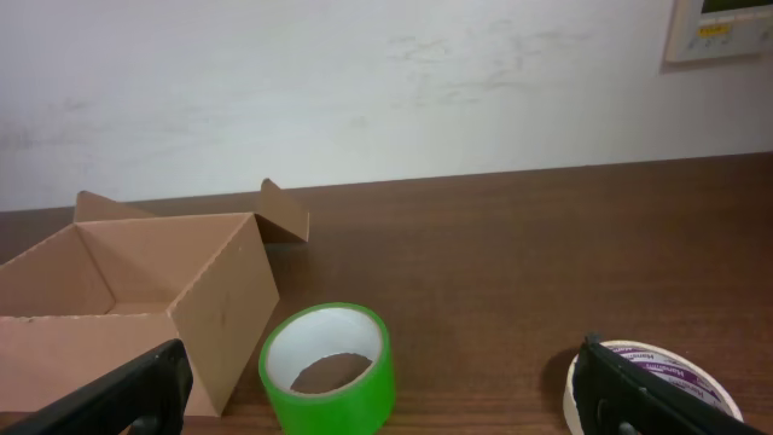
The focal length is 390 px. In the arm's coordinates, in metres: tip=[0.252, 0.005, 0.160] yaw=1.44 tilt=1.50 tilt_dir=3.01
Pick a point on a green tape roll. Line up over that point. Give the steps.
Green tape roll: pixel (333, 328)
Going straight down, the gripper lands: below the picture
Error right in the picture: about -0.055 m
Error up in the picture: about 0.160 m
Picture right, in the arm's axes = (cos(yaw), sin(yaw)) = (cos(1.44), sin(1.44)) = (0.130, 0.991)
Picture up, in the arm's axes = (-sin(yaw), cos(yaw)) = (-0.991, 0.130)
Move = error right * picture right + error up * picture up = -0.055 * (0.130, 0.991) + 0.160 * (-0.991, 0.130) = (-0.166, -0.034) m
New position = tip + move = (0.252, 0.005) + (-0.166, -0.034) = (0.086, -0.029) m
Distance to move = sqrt((-0.166)^2 + (-0.034)^2) = 0.169 m
Lined up to begin with (within 0.02 m)? 0.169 >= 0.02, so no
